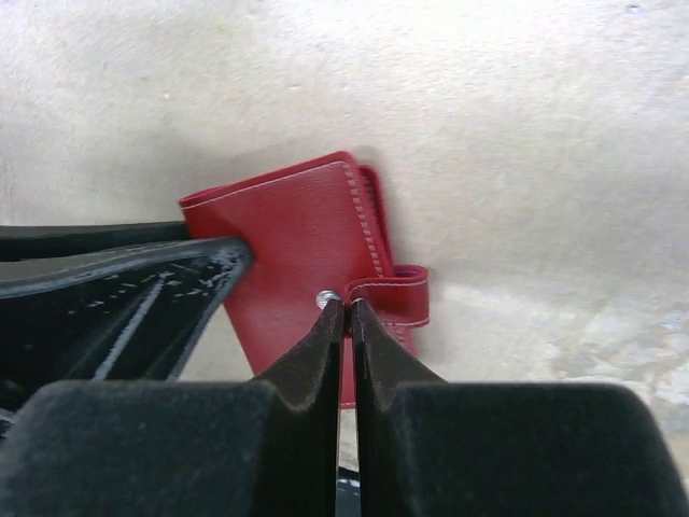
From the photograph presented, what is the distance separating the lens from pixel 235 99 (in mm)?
151

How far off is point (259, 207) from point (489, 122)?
8.3 centimetres

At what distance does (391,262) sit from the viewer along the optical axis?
0.156 m

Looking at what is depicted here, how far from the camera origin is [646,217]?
13.6cm

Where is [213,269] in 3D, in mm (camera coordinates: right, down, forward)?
(-49, 2, 149)

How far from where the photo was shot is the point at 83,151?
178mm

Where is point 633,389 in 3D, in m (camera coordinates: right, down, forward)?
(0.113, 0.050, 0.167)

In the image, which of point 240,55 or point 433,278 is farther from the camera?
point 433,278

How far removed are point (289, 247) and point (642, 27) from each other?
0.125 m

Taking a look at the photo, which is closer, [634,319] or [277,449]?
[277,449]

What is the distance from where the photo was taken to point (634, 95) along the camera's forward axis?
0.122 m

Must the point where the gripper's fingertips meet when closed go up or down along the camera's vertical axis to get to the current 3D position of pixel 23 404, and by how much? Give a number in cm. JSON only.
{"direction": "down", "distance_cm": 2.0}

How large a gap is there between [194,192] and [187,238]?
2.0 centimetres

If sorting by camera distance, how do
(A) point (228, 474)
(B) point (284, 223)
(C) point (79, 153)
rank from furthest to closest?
(C) point (79, 153) → (B) point (284, 223) → (A) point (228, 474)

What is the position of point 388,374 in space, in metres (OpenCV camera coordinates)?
(0.007, 0.021, 0.083)

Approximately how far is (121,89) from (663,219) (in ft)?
0.651

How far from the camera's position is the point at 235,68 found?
0.146m

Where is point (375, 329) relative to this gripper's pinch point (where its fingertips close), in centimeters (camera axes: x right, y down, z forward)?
(0.7, 0.1, -3.7)

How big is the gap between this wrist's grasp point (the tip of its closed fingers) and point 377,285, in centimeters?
1.4

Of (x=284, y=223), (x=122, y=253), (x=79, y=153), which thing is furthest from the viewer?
(x=79, y=153)

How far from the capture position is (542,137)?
133 mm

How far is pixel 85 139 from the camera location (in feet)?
0.573

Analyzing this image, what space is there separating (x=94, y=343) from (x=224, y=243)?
5.1 cm

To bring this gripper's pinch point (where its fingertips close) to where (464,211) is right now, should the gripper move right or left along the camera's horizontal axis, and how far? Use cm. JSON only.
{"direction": "right", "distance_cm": 4.1}

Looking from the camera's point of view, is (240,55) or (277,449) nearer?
(277,449)

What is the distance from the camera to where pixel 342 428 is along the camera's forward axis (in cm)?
21.9

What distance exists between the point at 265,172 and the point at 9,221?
5.74 inches
